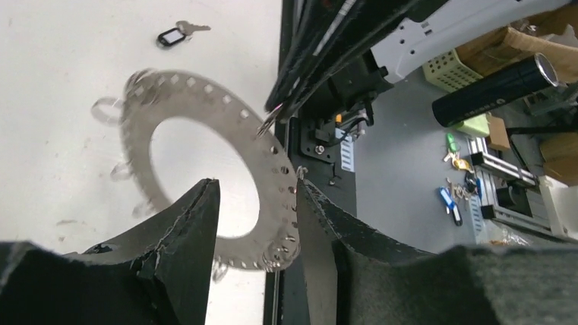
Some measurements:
<question>What gripper opening do I need for the black cylinder at (527,76) (cm)?</question>
<answer>Approximately 6.6 cm.</answer>
<question>Work out how far the black cylinder at (527,76) is from the camera's viewpoint. Give it in cm.</question>
<answer>Approximately 60.6 cm.</answer>
